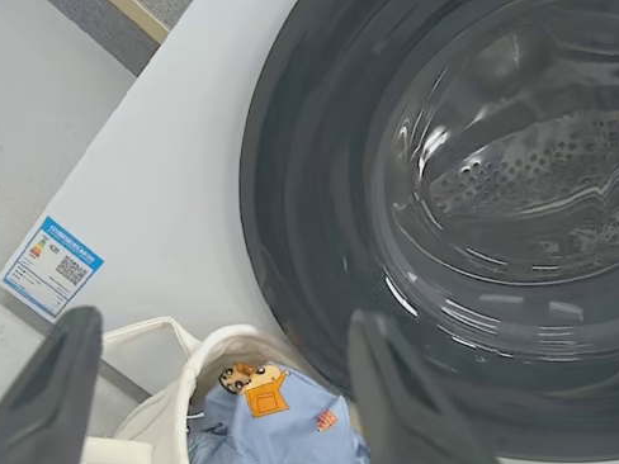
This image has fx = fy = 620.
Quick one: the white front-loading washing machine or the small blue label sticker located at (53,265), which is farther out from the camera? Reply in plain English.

The small blue label sticker lies farther out.

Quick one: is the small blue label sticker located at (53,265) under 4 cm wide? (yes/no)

no

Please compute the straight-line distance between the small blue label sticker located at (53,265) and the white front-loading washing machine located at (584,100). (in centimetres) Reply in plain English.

Roughly 47.3 cm in a straight line.

